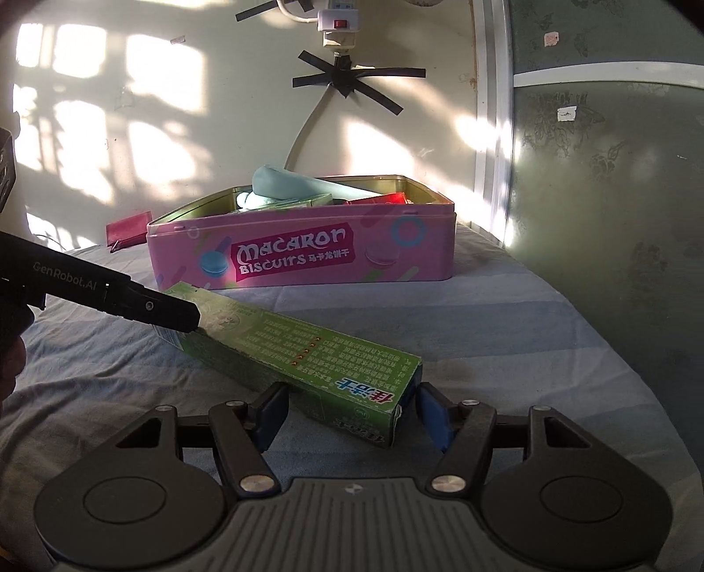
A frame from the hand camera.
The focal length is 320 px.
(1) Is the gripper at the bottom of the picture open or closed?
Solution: Open, fingers apart
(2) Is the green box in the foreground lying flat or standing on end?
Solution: It is lying flat on the cloth.
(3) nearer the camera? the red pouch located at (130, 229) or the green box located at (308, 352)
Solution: the green box
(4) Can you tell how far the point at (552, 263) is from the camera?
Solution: approx. 378 millimeters
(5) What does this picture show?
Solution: A black gripper reaches toward a long green box on a striped cloth, with a pink macaron biscuits tin behind it and sunlight on the wall.
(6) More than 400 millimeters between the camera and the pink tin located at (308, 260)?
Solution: no
